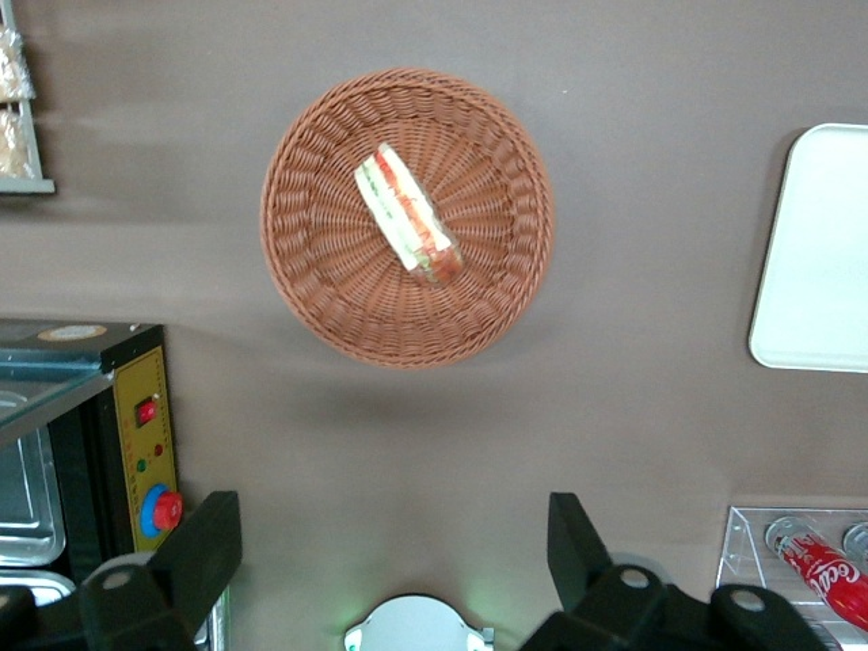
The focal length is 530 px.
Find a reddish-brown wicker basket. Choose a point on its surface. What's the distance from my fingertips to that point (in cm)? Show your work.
Where the fingertips would meet: pixel (398, 500), depth ≈ 16.3 cm
Reddish-brown wicker basket: pixel (308, 277), depth ≈ 56.8 cm
Ahead = object depth - fingertip depth = 56.8 - 16.3 = 40.5 cm
Right of the fingertips ≈ -12.7 cm
Down from the fingertips ≈ -11.2 cm
Distance = √(ahead² + right² + down²) = √(40.5² + (-12.7)² + (-11.2)²) = 43.9 cm
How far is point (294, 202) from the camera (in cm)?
54.5
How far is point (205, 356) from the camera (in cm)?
61.7
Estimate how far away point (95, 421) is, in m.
0.490
